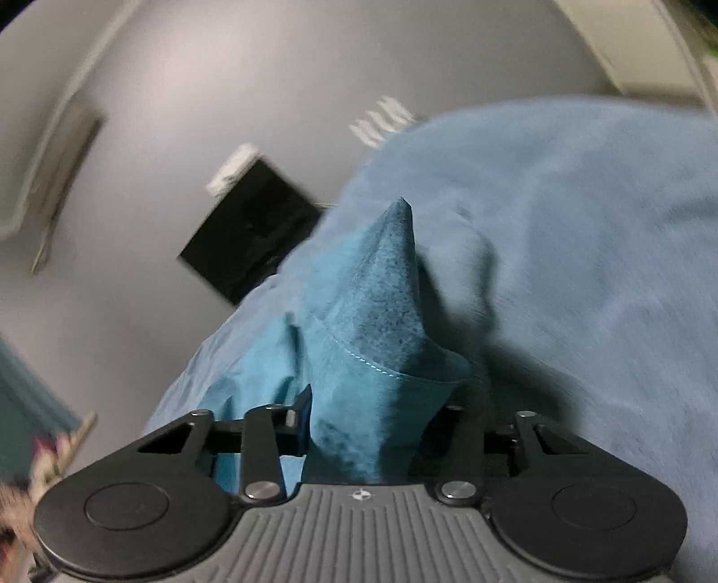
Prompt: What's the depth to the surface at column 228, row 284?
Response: 2.03 meters, roughly.

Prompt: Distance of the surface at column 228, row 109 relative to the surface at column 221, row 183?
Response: 0.46 meters

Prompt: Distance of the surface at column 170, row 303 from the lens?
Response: It's 2.20 meters away.

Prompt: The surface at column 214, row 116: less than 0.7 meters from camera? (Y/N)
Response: N

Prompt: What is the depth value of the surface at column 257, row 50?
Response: Around 1.45 meters.

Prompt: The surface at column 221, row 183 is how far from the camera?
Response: It's about 1.84 meters away.

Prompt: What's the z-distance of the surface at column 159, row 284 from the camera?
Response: Estimated at 2.14 meters.

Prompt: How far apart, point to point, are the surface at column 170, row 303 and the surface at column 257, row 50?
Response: About 1.78 meters.

